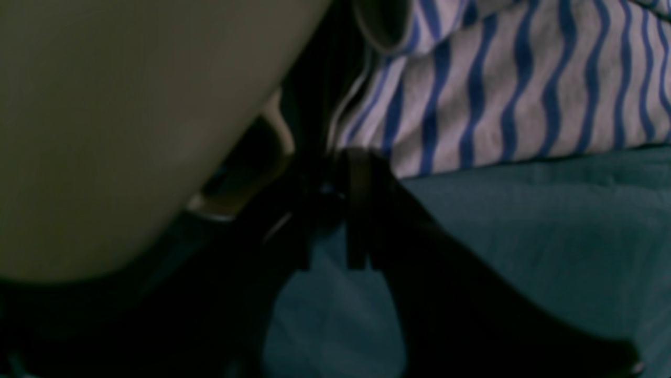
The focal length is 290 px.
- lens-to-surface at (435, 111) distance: 4.9in
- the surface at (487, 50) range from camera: 4.8in
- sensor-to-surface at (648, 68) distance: 5.3in
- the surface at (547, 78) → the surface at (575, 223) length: 2.9in
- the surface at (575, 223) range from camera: 5.7in
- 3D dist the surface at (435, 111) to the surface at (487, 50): 1.3in
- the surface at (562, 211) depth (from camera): 5.6in
